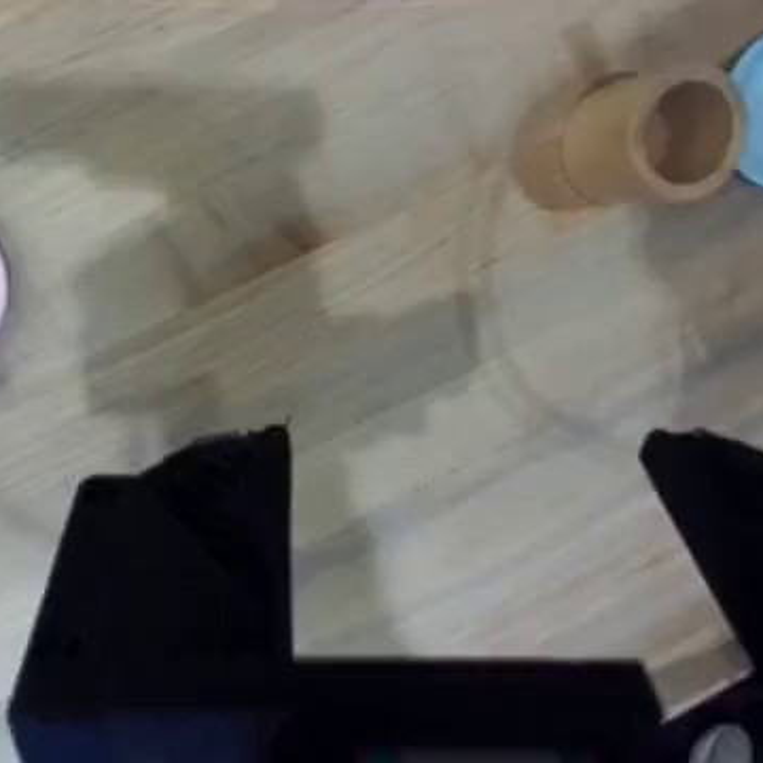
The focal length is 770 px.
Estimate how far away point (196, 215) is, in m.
0.355
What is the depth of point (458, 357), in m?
0.397
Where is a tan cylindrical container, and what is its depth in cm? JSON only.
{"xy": [672, 147], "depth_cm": 37.5}
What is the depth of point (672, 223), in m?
0.406
